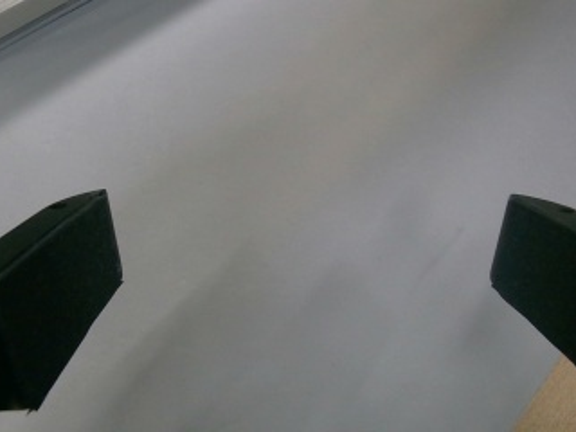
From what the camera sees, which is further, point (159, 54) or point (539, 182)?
point (159, 54)

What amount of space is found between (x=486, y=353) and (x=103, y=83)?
0.181 metres

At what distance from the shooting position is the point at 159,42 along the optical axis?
0.181 m

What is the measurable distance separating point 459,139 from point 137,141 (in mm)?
129

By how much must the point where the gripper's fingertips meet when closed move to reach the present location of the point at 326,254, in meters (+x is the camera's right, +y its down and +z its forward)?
(0.006, 0.011, 0.022)

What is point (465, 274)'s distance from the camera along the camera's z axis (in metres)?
0.131

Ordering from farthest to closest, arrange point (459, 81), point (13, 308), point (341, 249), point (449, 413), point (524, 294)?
point (459, 81) → point (341, 249) → point (449, 413) → point (524, 294) → point (13, 308)

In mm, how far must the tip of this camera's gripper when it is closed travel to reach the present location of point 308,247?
25

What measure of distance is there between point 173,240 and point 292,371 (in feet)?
0.196

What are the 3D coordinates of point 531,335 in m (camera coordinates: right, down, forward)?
(0.075, 0.037, 0.122)

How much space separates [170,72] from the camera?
17.3 cm

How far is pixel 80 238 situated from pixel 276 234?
0.230ft

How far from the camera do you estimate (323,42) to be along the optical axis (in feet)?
0.592

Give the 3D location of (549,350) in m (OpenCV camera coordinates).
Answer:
(0.080, 0.041, 0.120)

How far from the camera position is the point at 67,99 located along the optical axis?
0.546 feet

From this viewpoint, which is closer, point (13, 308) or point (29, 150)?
point (13, 308)

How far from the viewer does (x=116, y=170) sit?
150 mm

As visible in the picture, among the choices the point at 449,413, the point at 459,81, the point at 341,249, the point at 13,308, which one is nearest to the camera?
the point at 13,308

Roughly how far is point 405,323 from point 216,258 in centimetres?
6.5

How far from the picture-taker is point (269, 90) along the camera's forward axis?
0.168 m

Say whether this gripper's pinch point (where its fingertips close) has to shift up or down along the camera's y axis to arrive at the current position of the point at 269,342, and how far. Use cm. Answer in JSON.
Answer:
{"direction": "down", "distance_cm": 3.7}

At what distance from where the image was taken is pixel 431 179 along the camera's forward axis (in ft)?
0.485

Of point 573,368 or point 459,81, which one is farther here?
point 459,81

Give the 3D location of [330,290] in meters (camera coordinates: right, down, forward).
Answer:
(0.014, 0.024, 0.128)

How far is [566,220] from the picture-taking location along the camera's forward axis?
0.075 m

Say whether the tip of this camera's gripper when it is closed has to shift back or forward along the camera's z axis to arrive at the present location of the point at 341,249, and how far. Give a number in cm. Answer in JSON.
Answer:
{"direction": "forward", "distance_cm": 2.3}

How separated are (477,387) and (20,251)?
121 millimetres
